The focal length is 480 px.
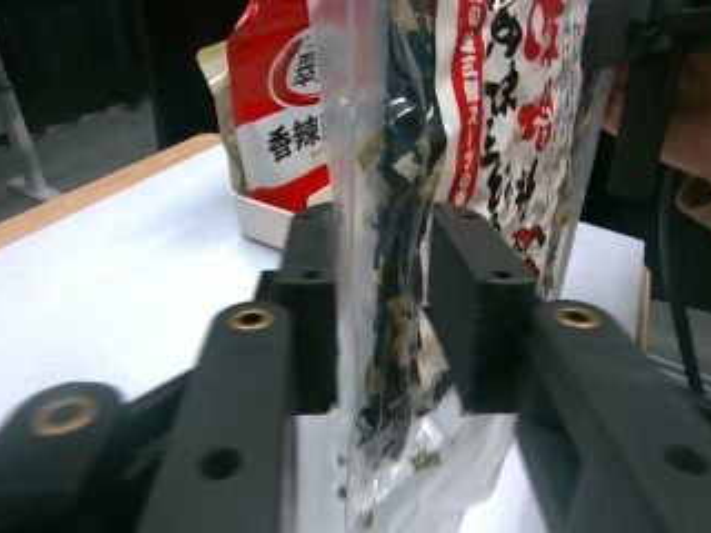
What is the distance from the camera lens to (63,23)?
207.2 centimetres

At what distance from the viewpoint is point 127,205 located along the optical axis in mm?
490

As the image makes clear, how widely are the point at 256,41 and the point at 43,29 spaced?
2.267 meters

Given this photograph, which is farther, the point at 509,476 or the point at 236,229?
the point at 236,229

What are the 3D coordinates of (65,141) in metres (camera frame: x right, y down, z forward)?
(-1.319, -0.572, 2.162)

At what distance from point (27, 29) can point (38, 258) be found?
213.8 cm

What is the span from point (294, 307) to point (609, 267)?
0.459 meters

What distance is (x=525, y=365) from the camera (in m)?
0.080

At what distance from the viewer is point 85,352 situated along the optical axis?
330mm

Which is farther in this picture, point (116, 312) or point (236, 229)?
point (236, 229)

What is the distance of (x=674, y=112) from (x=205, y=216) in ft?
1.293

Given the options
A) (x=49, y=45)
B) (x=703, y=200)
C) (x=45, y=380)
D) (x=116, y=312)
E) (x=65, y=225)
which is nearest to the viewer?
(x=703, y=200)

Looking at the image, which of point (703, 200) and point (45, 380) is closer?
point (703, 200)

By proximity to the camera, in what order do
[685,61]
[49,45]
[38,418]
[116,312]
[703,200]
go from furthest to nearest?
[49,45], [116,312], [703,200], [685,61], [38,418]

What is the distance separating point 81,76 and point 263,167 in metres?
2.349

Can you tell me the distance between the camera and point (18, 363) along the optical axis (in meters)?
0.317

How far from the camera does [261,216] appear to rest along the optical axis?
41.8 cm

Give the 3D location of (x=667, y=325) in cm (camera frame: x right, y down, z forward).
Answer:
(94.2, 17.8, 144.8)

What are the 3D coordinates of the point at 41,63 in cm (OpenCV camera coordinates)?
(-136.6, -88.5, 206.0)

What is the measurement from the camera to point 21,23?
1.937 meters

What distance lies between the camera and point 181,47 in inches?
52.36

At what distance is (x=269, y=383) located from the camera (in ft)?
0.203

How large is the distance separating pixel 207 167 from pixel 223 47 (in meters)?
0.214
